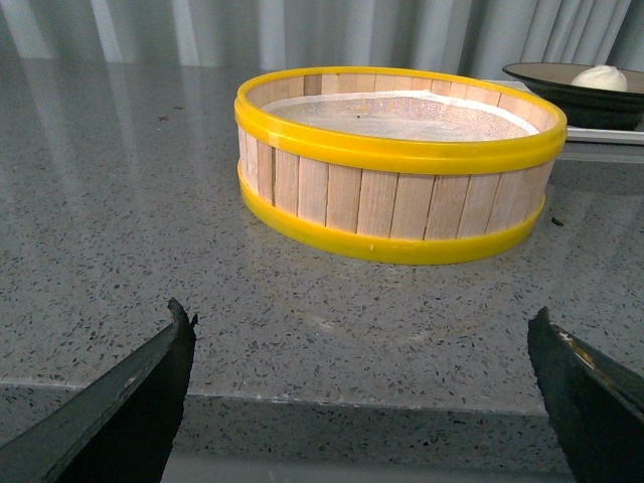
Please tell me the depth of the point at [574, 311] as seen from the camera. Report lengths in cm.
19.4 centimetres
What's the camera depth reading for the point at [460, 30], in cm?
68.7 centimetres
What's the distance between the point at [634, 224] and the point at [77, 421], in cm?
33.2 centimetres
